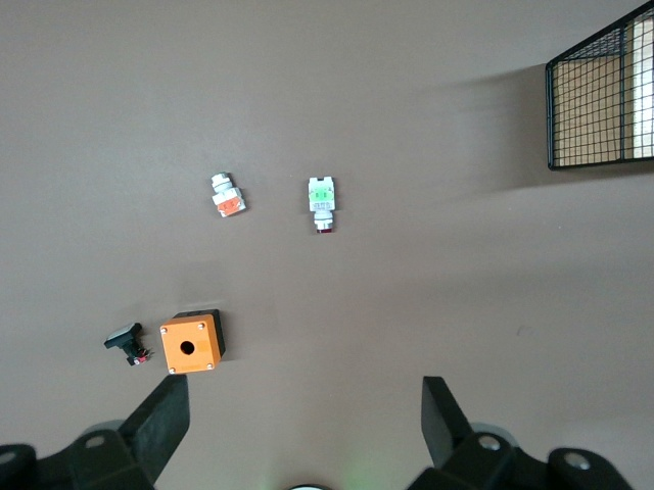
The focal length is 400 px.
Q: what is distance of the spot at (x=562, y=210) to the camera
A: Estimated at 612 mm.
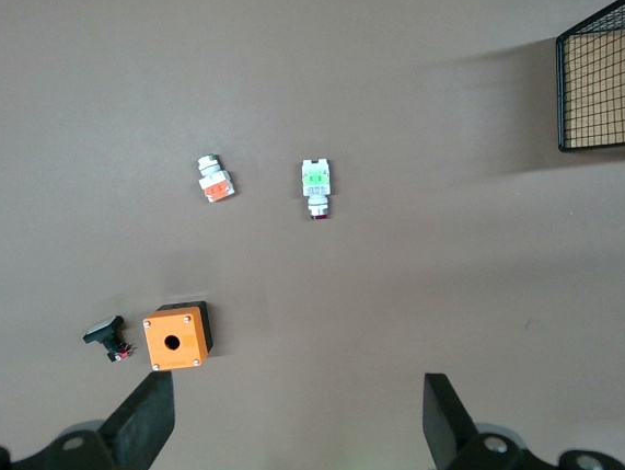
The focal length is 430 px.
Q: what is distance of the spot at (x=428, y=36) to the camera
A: Estimated at 579 mm.
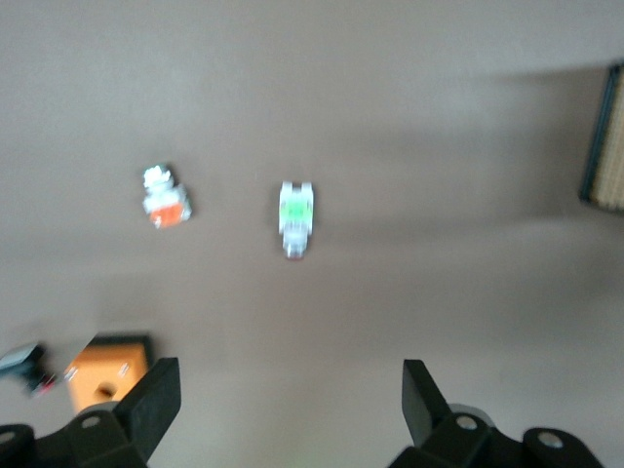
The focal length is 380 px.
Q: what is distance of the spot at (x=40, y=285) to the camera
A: Estimated at 450 mm.
